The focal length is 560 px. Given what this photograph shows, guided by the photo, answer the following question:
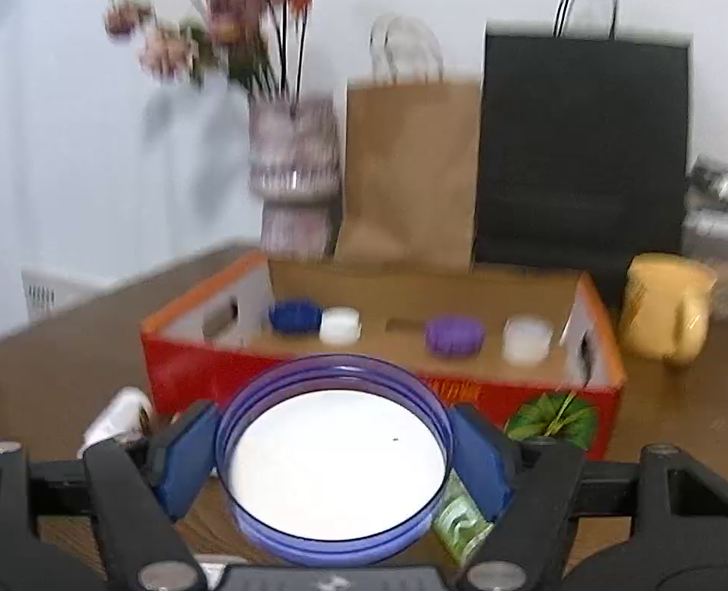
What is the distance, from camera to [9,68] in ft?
3.665

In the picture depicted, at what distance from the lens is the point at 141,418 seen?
0.369m

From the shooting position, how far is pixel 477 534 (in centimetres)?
25.6

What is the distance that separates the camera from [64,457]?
1.130 feet

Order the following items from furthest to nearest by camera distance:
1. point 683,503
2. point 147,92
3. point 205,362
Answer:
1. point 147,92
2. point 205,362
3. point 683,503

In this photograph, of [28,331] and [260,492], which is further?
[28,331]

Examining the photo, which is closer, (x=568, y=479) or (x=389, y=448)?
(x=568, y=479)

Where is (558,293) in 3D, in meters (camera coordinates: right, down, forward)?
(0.187, -0.001, 0.517)

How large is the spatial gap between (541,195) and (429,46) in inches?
10.98

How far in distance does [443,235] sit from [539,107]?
20.8 cm

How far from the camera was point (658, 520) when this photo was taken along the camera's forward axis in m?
0.067

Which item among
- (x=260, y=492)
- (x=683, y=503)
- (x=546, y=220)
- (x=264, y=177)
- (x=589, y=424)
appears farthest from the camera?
(x=264, y=177)

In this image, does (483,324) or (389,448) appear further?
(483,324)

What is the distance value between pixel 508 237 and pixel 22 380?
55.3 centimetres

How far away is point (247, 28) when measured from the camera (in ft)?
2.073

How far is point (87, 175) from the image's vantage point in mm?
1092

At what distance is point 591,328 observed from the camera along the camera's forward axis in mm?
419

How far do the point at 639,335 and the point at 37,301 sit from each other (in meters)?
1.390

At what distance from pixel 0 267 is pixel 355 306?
129.9 cm

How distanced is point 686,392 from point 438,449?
39.4 cm

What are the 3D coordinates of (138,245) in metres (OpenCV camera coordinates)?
(-0.462, -0.102, 1.085)

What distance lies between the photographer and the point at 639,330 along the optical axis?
0.507m

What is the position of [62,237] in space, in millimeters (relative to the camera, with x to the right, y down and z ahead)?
(-718, -136, 1193)
